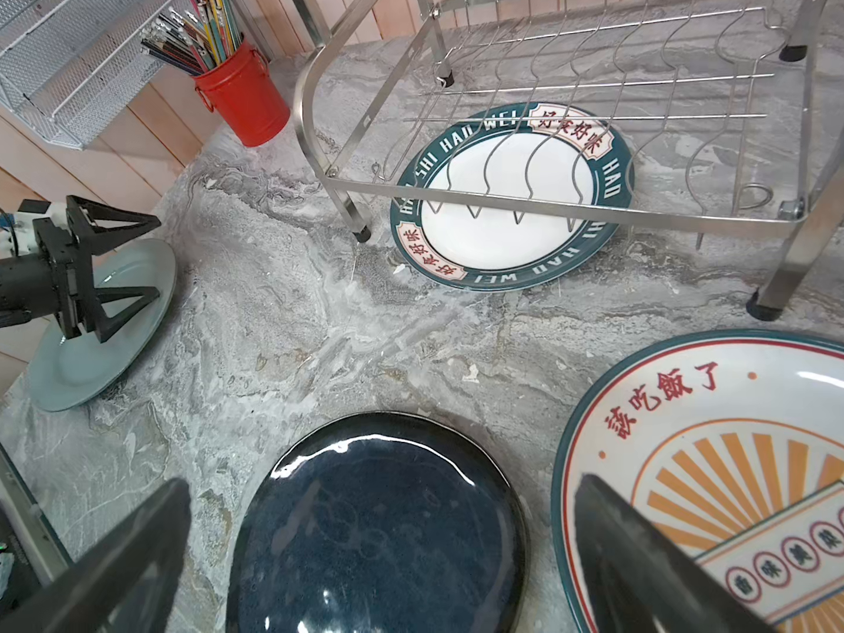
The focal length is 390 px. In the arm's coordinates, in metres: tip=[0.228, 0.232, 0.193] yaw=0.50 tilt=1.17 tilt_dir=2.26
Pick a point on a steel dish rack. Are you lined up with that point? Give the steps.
Steel dish rack: pixel (668, 66)
Spot straight below the gripper: (497, 554)
Gap right in the image ≈ 0.223 m
Gap up in the image ≈ 0.349 m
Image right, in the arm's axes = (cos(yaw), sin(yaw)) = (cos(0.50), sin(0.50)) = (0.878, 0.479)
Image up, in the arm's axes = (-sin(yaw), cos(yaw)) = (-0.479, 0.878)
Move = gap right * image right + gap up * image up = 0.223 * (0.878, 0.479) + 0.349 * (-0.479, 0.878) = (0.029, 0.413) m
Goal = tip + move = (0.228, 0.232) + (0.029, 0.413) = (0.257, 0.645) m
Length of the move = sqrt(0.029^2 + 0.413^2) = 0.414 m
Lined up (within 0.02 m)? 0.414 >= 0.02, so no
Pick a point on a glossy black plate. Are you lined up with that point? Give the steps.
Glossy black plate: pixel (382, 538)
Spot straight below the gripper: (497, 554)
Gap right in the image ≈ -0.070 m
Gap up in the image ≈ 0.011 m
Image right, in the arm's axes = (cos(yaw), sin(yaw)) = (cos(0.50), sin(0.50)) = (0.878, 0.479)
Image up, in the arm's axes = (-sin(yaw), cos(yaw)) = (-0.479, 0.878)
Move = gap right * image right + gap up * image up = -0.070 * (0.878, 0.479) + 0.011 * (-0.479, 0.878) = (-0.067, -0.024) m
Goal = tip + move = (0.228, 0.232) + (-0.067, -0.024) = (0.161, 0.208) m
Length of the move = sqrt((-0.067)^2 + (-0.024)^2) = 0.071 m
Lined up (within 0.02 m)? 0.071 >= 0.02, so no
